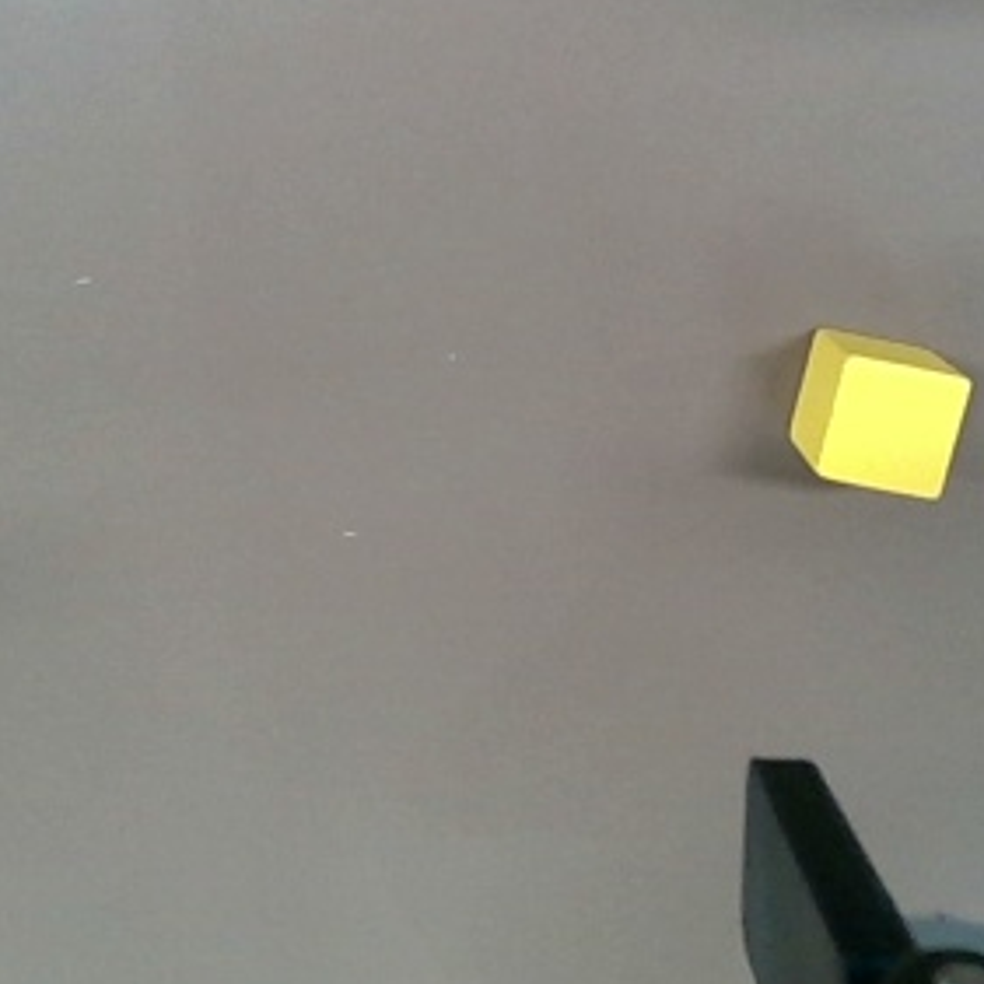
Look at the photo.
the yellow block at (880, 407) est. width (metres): 0.06
